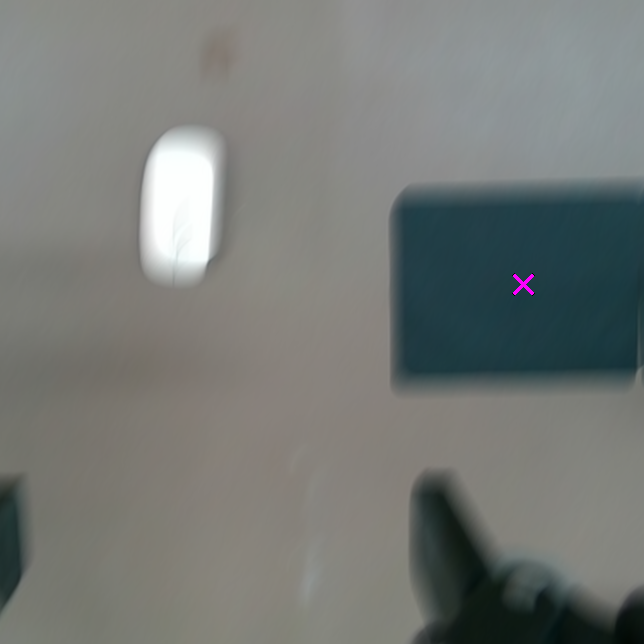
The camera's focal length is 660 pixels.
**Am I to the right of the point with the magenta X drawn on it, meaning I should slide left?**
no

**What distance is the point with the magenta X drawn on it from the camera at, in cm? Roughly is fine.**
Around 55 cm.

